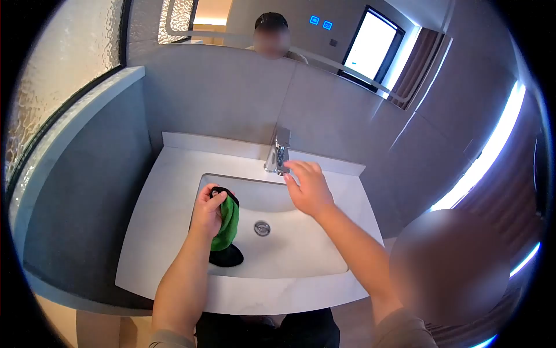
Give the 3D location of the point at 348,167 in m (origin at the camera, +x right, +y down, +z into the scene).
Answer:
(0.296, -0.021, 0.699)

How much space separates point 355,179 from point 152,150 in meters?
0.78

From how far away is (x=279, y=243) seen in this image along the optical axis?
1.749 feet

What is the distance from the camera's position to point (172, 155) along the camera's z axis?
54.1 centimetres

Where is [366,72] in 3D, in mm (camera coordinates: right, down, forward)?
(1201, -1343, 1876)

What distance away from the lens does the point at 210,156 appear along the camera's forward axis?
1.872 feet

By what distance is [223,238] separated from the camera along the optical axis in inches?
16.60

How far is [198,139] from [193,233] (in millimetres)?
331

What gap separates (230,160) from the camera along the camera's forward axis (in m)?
0.59

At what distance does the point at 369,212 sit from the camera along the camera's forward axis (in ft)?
1.90

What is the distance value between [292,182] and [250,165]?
0.871ft

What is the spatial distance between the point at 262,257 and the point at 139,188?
0.42 m

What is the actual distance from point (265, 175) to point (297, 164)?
25.0 centimetres

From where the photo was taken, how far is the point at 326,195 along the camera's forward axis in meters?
0.36

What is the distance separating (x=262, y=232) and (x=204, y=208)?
29.7cm

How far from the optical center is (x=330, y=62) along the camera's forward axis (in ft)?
1.30

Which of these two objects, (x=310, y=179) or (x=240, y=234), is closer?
(x=310, y=179)

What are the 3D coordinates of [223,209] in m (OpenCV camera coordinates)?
(-0.125, 0.085, 0.400)

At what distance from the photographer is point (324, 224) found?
1.102 ft
